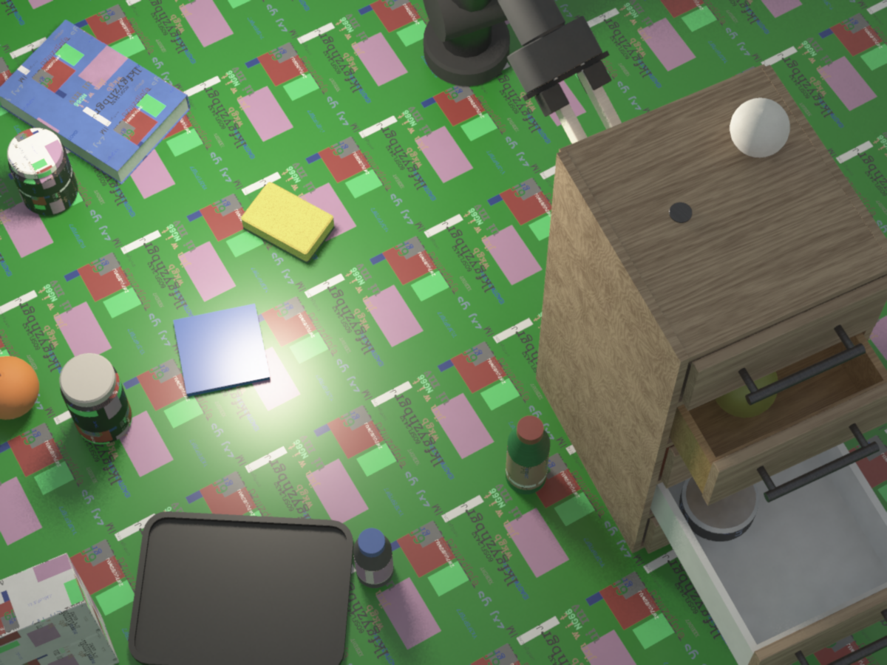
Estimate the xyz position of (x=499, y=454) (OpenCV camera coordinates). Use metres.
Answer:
(0.067, 0.146, 2.232)

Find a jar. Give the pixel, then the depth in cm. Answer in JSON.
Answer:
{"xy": [42, 171], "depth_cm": 229.0}

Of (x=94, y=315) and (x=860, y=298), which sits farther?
(x=94, y=315)

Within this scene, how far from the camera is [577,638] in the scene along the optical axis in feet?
6.987

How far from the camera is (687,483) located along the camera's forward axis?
6.736 feet

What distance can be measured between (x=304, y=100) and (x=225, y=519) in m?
0.596

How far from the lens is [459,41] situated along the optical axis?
2.413 meters

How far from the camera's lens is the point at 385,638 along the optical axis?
2.131 meters

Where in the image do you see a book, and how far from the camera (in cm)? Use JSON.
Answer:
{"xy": [94, 100], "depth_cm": 241.9}

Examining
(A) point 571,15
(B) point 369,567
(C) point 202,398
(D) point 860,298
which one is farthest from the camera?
(A) point 571,15

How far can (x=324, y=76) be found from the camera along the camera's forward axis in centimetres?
247.4

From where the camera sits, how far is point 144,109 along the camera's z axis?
2.413m

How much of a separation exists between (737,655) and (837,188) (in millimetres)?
527

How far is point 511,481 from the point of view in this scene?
2191 millimetres

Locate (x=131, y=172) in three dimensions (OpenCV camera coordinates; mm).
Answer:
(-403, -207, 2408)

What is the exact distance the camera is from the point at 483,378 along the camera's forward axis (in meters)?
2.276

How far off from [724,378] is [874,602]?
0.345 m

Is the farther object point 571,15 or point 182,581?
point 571,15

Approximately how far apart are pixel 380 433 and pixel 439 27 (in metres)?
0.532
